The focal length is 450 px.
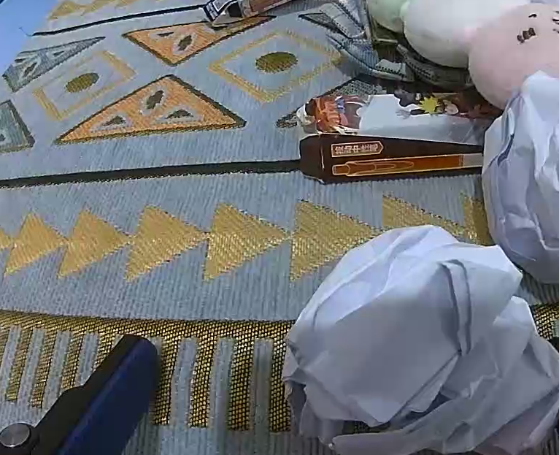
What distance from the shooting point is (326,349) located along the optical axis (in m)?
0.073

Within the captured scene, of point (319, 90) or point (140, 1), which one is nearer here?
point (319, 90)

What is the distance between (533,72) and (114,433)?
0.132 m

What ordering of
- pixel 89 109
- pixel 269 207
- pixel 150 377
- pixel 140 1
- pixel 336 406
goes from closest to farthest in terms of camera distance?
pixel 336 406
pixel 150 377
pixel 269 207
pixel 89 109
pixel 140 1

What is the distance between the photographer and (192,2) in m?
0.216

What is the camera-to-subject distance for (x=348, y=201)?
12.8 centimetres

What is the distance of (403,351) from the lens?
0.069 meters

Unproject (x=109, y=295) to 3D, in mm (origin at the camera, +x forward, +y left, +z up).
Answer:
(118, 48, -19)

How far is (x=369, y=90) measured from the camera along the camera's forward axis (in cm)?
15.7

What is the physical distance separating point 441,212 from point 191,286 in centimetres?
7.2

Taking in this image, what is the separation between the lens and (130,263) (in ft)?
0.406

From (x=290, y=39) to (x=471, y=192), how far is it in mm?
105

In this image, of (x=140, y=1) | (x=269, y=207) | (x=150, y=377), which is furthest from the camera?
(x=140, y=1)

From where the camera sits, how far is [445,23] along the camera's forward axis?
0.117 metres

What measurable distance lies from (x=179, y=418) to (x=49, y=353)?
0.043 m

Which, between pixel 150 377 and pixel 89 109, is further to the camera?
pixel 89 109

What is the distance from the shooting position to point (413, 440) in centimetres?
7.1

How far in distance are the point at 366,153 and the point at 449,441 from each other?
8.5 centimetres

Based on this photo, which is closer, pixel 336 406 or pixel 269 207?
pixel 336 406

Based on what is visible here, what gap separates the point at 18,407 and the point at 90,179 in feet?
0.260

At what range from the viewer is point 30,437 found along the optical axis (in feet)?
0.259

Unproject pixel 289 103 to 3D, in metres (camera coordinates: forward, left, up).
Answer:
(0.156, -0.003, 0.044)

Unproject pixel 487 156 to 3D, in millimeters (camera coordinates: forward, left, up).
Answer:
(100, -50, 17)
